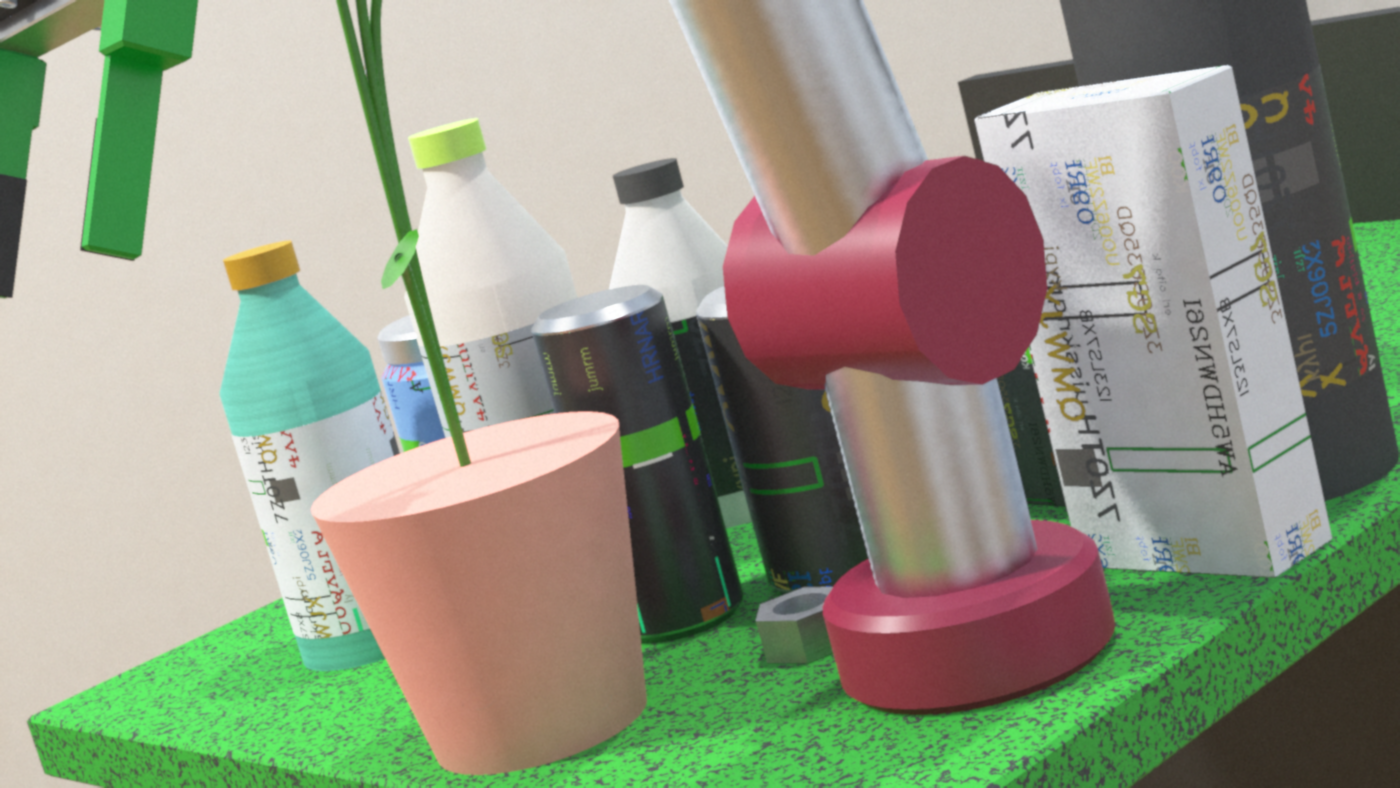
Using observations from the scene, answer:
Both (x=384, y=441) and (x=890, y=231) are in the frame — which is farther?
(x=384, y=441)

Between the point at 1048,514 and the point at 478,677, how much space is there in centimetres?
26.4

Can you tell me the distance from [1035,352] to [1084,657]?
132 mm

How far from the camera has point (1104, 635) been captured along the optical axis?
77.0cm

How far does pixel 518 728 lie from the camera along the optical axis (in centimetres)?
80.4

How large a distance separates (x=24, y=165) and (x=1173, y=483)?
1.354ft

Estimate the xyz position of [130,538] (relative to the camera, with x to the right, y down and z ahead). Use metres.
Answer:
(-0.900, 0.228, 3.664)

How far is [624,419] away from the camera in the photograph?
0.884 m

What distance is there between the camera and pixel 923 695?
75.4cm

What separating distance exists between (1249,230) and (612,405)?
246 millimetres

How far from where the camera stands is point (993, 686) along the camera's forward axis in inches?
29.46

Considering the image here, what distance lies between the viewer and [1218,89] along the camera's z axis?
2.563 ft

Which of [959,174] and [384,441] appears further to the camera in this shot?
[384,441]

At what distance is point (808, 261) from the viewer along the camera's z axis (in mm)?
743

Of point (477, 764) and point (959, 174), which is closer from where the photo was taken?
point (959, 174)

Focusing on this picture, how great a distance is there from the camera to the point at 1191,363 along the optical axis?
794mm

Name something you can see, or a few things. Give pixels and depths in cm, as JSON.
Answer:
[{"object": "nut", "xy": [795, 627], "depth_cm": 83.7}, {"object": "box", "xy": [1163, 327], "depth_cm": 79.8}]

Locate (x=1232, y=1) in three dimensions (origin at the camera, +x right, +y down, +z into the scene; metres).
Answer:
(0.190, -0.140, 0.827)
